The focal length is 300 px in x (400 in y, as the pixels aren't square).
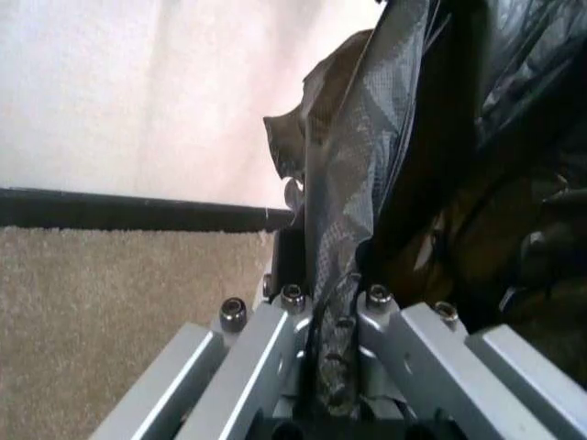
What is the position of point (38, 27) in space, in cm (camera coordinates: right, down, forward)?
(-23.6, -13.7, 27.3)

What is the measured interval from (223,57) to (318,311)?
1.148 ft

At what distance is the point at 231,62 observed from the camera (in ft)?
1.262

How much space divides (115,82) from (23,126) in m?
0.100

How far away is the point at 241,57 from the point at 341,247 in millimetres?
351

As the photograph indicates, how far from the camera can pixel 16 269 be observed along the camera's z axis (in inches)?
14.25

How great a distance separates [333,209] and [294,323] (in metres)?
0.028

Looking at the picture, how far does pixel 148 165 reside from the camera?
1.383ft

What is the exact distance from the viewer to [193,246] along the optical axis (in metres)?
0.530

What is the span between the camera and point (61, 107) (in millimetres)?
324

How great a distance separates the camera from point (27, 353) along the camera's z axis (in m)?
0.331

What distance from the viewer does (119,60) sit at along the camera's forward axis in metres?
0.321

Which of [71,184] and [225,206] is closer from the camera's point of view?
[71,184]

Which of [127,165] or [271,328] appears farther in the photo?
[127,165]

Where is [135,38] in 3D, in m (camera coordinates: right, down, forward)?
(-0.168, -0.149, 0.315)

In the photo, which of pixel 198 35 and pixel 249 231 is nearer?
pixel 198 35

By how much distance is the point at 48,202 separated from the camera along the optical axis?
1.247ft
